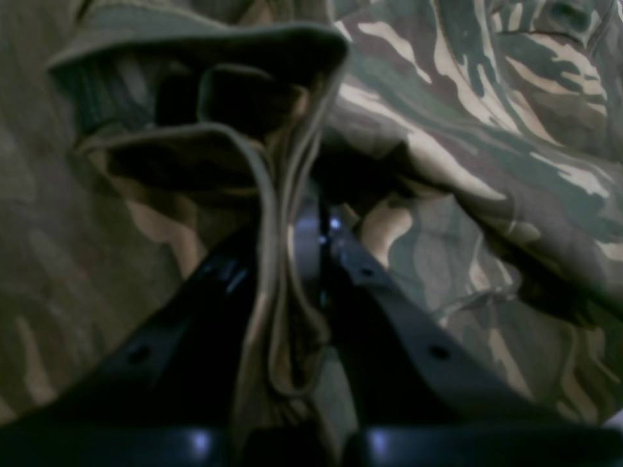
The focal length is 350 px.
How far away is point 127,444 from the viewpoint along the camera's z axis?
0.121 feet

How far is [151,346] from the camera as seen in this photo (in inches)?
2.41

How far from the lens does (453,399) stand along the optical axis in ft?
0.18

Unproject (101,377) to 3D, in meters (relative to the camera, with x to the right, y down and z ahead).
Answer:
(-0.034, 0.023, 0.055)

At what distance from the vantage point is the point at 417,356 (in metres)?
0.06

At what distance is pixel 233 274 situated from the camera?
85 mm

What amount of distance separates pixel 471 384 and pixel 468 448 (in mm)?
20

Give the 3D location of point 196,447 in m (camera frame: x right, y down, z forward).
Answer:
(-0.013, 0.023, 0.038)

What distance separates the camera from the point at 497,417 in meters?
0.05

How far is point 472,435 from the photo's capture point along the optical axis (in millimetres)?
39

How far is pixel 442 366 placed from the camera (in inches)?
2.35
